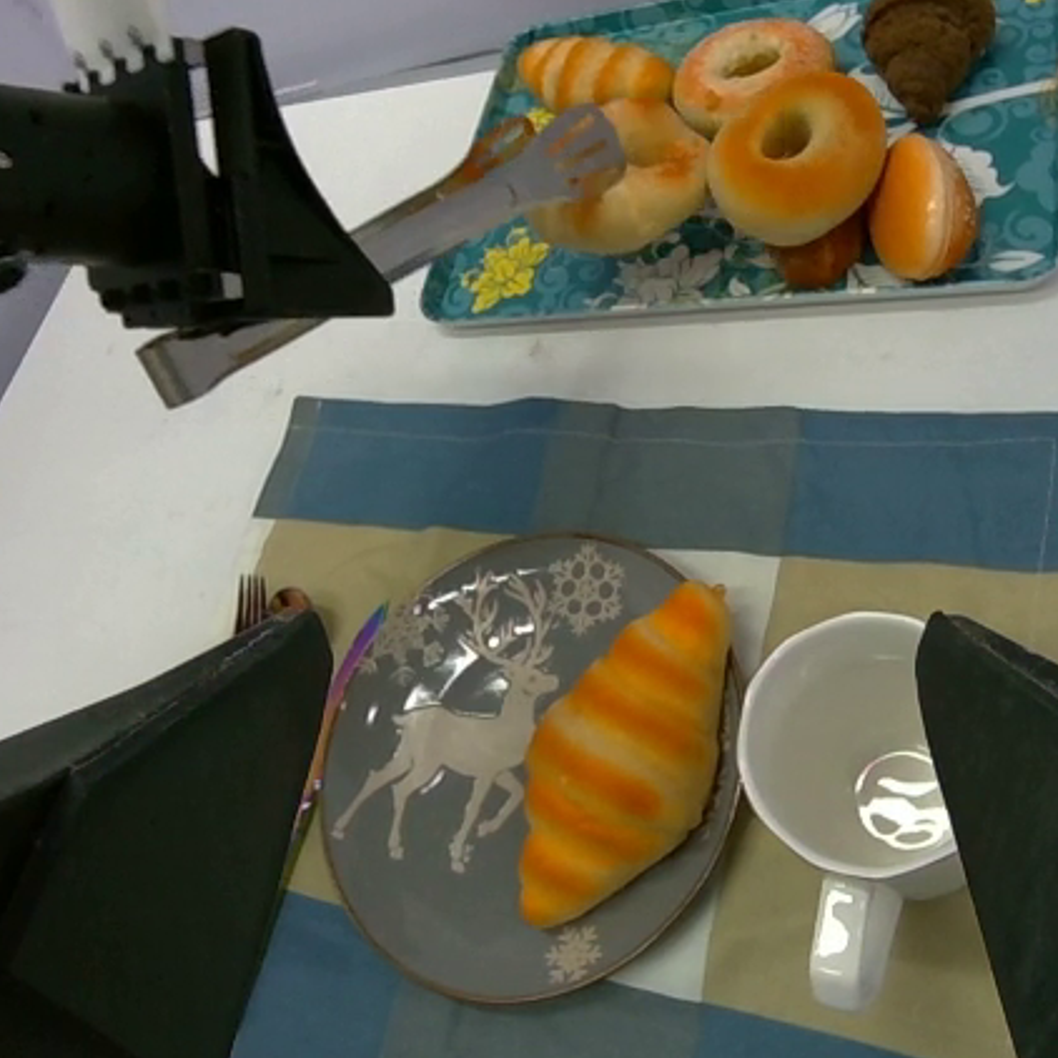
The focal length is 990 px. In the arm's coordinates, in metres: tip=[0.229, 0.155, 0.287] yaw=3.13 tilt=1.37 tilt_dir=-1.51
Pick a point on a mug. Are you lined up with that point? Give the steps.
Mug: pixel (833, 755)
Spot straight below the gripper: (846, 846)
Gap right in the picture ~ -0.004 m
Gap up in the picture ~ 0.034 m
Picture right, in the arm's axes = (cos(yaw), sin(yaw)) = (cos(3.13), sin(3.13)) = (-1.000, 0.012)
Picture up, in the arm's axes = (-sin(yaw), cos(yaw)) = (-0.012, -1.000)
Move = gap right * picture right + gap up * picture up = -0.004 * (-1.000, 0.012) + 0.034 * (-0.012, -1.000) = (0.004, -0.034) m
New position = tip + move = (0.229, 0.155) + (0.004, -0.034) = (0.233, 0.121) m
Distance to move = sqrt(0.004**2 + (-0.034)**2) = 0.034 m
Lined up (within 0.02 m)? 0.034 >= 0.02, so no
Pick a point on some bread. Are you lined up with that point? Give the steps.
Bread: pixel (620, 760)
Spot straight below the gripper: (846, 846)
Gap right in the picture ~ -0.087 m
Gap up in the picture ~ 0.041 m
Picture right, in the arm's axes = (cos(yaw), sin(yaw)) = (cos(3.13), sin(3.13)) = (-1.000, 0.012)
Picture up, in the arm's axes = (-sin(yaw), cos(yaw)) = (-0.012, -1.000)
Move = gap right * picture right + gap up * picture up = -0.087 * (-1.000, 0.012) + 0.041 * (-0.012, -1.000) = (0.087, -0.042) m
New position = tip + move = (0.229, 0.155) + (0.087, -0.042) = (0.316, 0.113) m
Distance to move = sqrt(0.087**2 + (-0.042)**2) = 0.097 m
Lined up (within 0.02 m)? 0.097 >= 0.02, so no
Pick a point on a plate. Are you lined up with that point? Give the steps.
Plate: pixel (427, 826)
Spot straight below the gripper: (846, 846)
Gap right in the picture ~ -0.202 m
Gap up in the picture ~ 0.033 m
Picture right, in the arm's axes = (cos(yaw), sin(yaw)) = (cos(3.13), sin(3.13)) = (-1.000, 0.012)
Picture up, in the arm's axes = (-sin(yaw), cos(yaw)) = (-0.012, -1.000)
Move = gap right * picture right + gap up * picture up = -0.202 * (-1.000, 0.012) + 0.033 * (-0.012, -1.000) = (0.202, -0.035) m
New position = tip + move = (0.229, 0.155) + (0.202, -0.035) = (0.431, 0.120) m
Distance to move = sqrt(0.202**2 + (-0.035)**2) = 0.205 m
Lined up (within 0.02 m)? 0.205 >= 0.02, so no
